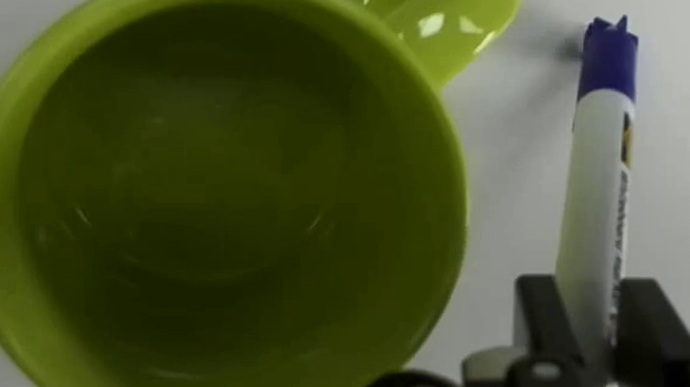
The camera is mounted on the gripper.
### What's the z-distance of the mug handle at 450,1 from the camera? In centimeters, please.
16.2 cm

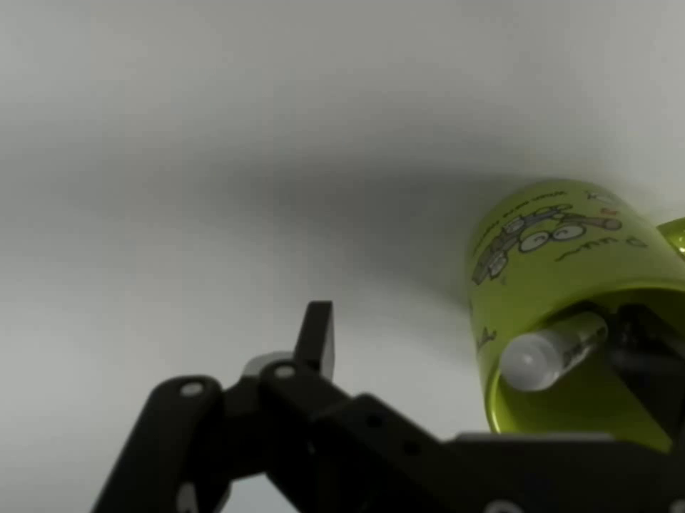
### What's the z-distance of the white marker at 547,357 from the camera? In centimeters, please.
12.8 cm

